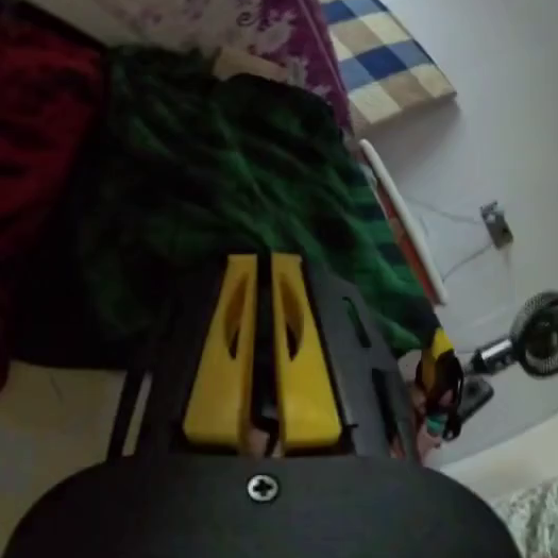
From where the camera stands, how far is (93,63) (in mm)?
351

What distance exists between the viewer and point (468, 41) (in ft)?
4.22

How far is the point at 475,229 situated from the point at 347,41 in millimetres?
1325

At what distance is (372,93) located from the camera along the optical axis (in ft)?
4.54

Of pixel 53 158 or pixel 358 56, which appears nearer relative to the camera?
pixel 53 158

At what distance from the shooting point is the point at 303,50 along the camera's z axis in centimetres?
72.5

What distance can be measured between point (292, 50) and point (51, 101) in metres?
0.70

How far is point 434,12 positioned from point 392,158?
1.18 m

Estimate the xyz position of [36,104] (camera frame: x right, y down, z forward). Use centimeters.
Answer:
(-30.9, -21.4, 25.8)

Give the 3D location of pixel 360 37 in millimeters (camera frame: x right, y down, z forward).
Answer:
(498, -1427, 1374)

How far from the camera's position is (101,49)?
39.5cm

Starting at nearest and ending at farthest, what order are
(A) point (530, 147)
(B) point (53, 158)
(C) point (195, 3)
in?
(B) point (53, 158)
(C) point (195, 3)
(A) point (530, 147)

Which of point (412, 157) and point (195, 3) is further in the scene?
point (412, 157)

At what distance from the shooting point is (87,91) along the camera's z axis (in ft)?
1.06

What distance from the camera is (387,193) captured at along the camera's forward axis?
44.47 inches

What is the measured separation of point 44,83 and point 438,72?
6.202ft

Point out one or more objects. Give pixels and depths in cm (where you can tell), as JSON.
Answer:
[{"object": "checked headboard", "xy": [376, 44], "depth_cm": 136.4}, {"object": "small fan", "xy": [546, 334]}, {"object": "green plaid shirt", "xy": [227, 171]}]

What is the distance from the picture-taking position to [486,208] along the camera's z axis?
1416 millimetres
